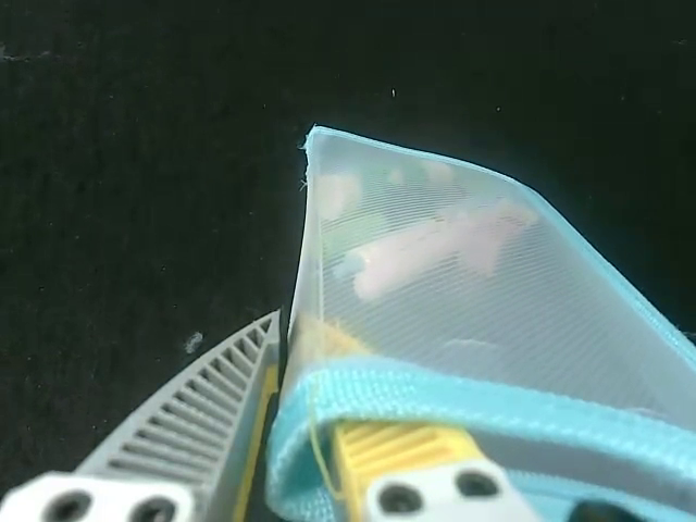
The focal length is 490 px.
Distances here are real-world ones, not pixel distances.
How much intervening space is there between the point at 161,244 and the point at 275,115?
0.099 meters

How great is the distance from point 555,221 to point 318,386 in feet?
0.692

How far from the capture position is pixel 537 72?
0.302 meters

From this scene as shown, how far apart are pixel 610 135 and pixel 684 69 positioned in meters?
0.070

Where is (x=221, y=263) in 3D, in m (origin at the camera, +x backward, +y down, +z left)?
(-0.275, 0.005, 0.064)

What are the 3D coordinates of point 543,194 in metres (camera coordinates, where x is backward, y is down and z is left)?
(-0.290, -0.035, -0.121)

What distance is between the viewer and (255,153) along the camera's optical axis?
28.7cm

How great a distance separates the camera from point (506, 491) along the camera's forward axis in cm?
7.2

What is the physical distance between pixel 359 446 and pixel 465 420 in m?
0.021

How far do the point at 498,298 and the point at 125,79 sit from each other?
24.1 cm

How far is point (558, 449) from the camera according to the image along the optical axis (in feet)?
0.334

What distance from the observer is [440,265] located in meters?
0.231

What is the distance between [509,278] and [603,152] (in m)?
0.125

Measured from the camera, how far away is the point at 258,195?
11.14 inches

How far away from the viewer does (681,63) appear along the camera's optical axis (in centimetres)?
30.8

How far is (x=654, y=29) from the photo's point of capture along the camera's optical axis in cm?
31.0

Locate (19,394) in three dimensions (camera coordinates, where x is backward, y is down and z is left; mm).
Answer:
(-258, 73, 165)

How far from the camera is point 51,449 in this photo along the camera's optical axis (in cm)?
25.5
